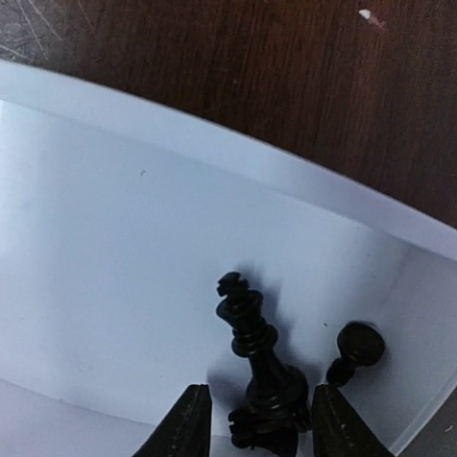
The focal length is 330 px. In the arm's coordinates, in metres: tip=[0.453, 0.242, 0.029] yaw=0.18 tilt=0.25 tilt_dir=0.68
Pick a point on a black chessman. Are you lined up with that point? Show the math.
Black chessman: pixel (274, 413)
Where the gripper would land: (262, 402)
Gap right in the image ≈ 0.003 m
Gap up in the image ≈ -0.001 m
Image right, in the arm's axes = (cos(yaw), sin(yaw)) = (cos(0.18), sin(0.18)) = (0.984, 0.179)
Image up, in the arm's axes = (-sin(yaw), cos(yaw)) = (-0.179, 0.984)
Move = gap right · image right + gap up · image up = 0.003 · (0.984, 0.179) + (-0.001) · (-0.179, 0.984) = (0.003, 0.000) m
Target = tip + move = (0.453, 0.242) + (0.003, 0.000) = (0.456, 0.242) m
Length of the move = √(0.003² + 0.000²) = 0.003 m
Lined up (within 0.02 m)? 0.003 < 0.02, so yes
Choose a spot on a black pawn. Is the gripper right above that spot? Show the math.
Black pawn: pixel (361, 345)
Where the gripper would land: (262, 402)
Gap right in the image ≈ 0.033 m
Gap up in the image ≈ 0.015 m
Image right, in the arm's axes = (cos(yaw), sin(yaw)) = (cos(0.18), sin(0.18)) = (0.984, 0.179)
Image up, in the arm's axes = (-sin(yaw), cos(yaw)) = (-0.179, 0.984)
Move = gap right · image right + gap up · image up = 0.033 · (0.984, 0.179) + 0.015 · (-0.179, 0.984) = (0.030, 0.021) m
Target = tip + move = (0.453, 0.242) + (0.030, 0.021) = (0.483, 0.263) m
Length of the move = √(0.030² + 0.021²) = 0.037 m
Lined up (within 0.02 m)? 0.037 ≥ 0.02, so no
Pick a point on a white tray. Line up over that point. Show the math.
White tray: pixel (101, 206)
Where the gripper would land: (262, 402)
Gap right in the image ≈ -0.038 m
Gap up in the image ≈ 0.063 m
Image right, in the arm's axes = (cos(yaw), sin(yaw)) = (cos(0.18), sin(0.18)) = (0.984, 0.179)
Image up, in the arm's axes = (-sin(yaw), cos(yaw)) = (-0.179, 0.984)
Move = gap right · image right + gap up · image up = -0.038 · (0.984, 0.179) + 0.063 · (-0.179, 0.984) = (-0.049, 0.055) m
Target = tip + move = (0.453, 0.242) + (-0.049, 0.055) = (0.404, 0.297) m
Length of the move = √((-0.049)² + 0.055²) = 0.074 m
Lined up before the move (within 0.02 m)? 0.074 ≥ 0.02, so no
